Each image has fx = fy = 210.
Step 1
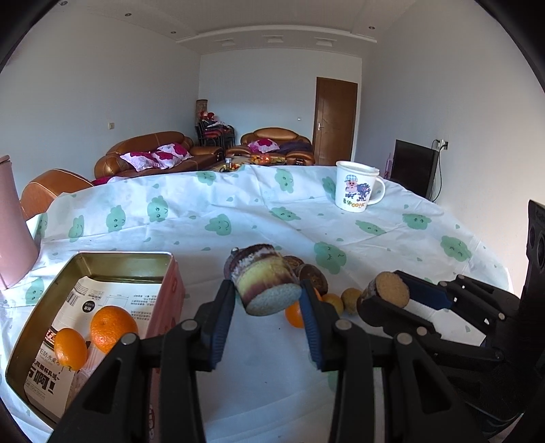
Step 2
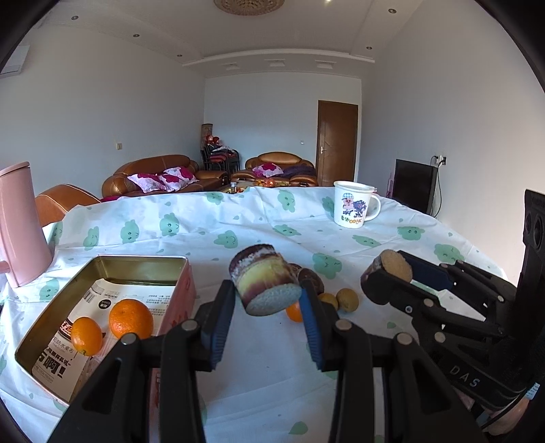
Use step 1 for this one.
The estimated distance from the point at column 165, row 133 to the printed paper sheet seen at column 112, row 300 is 3.55 m.
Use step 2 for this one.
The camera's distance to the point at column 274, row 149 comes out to 4.24 m.
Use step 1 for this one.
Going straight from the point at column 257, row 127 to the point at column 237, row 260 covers 4.52 m.
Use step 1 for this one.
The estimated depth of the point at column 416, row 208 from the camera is 0.37 m.
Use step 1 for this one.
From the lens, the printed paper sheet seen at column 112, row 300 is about 0.18 m away.
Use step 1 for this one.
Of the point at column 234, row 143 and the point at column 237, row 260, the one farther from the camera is the point at column 234, row 143.
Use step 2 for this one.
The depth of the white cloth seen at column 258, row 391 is 0.13 m.
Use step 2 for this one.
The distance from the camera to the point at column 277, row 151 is 4.25 m.
